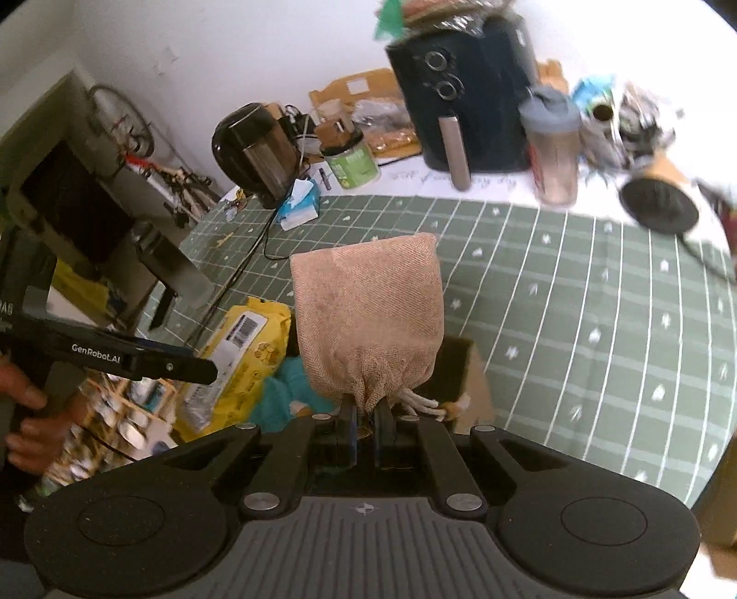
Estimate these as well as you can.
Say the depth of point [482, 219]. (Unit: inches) 20.8 inches.
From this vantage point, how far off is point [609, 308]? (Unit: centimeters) 35.5 centimeters.
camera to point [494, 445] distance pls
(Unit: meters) 0.076 meters.
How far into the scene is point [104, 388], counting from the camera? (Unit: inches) 59.3 inches.
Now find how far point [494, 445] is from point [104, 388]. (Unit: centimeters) 208.5 centimeters.
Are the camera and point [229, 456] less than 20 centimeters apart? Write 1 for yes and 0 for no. 1
